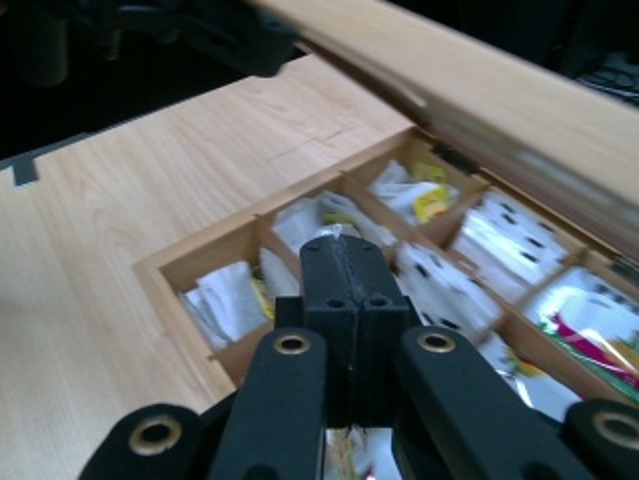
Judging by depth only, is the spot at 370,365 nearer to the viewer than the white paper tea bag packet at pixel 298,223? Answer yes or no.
Yes
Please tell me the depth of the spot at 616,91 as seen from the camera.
Around 176.5cm.
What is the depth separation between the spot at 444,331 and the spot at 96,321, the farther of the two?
I'd say 23.1cm.
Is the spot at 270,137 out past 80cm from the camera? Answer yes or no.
No
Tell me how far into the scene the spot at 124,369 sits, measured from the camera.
Looks like 28.1cm.
